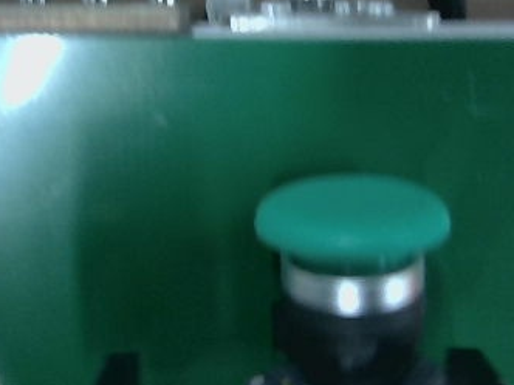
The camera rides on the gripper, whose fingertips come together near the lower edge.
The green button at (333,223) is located 4 cm from the end effector's fingertips.
